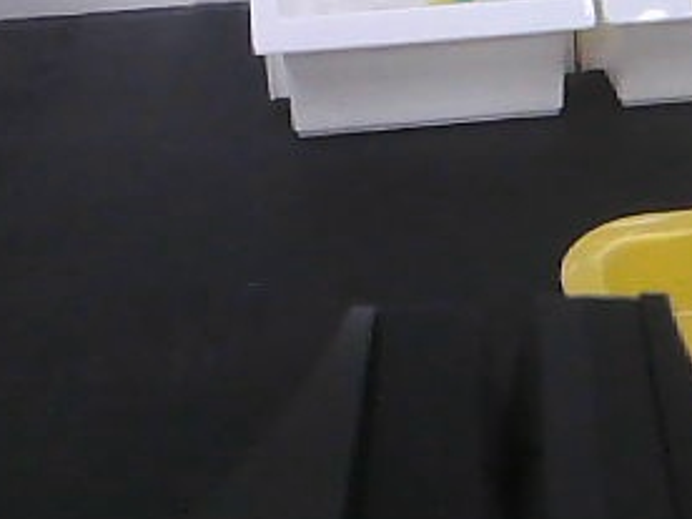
<question>Which is closest to the camera between the surface at [56, 156] and the surface at [264, 236]?</question>
<answer>surface at [264, 236]</answer>
<question>Which is closest to the camera between the surface at [620, 43] and the surface at [394, 517]?</question>
<answer>surface at [394, 517]</answer>
<question>Which is closest to the camera between the surface at [94, 119] and the surface at [608, 151]?</question>
<answer>surface at [608, 151]</answer>
<question>Along the viewing direction, how far away is the surface at [387, 171], in cm? Roughly is fine. Leave out the unit.</question>
<answer>56</answer>
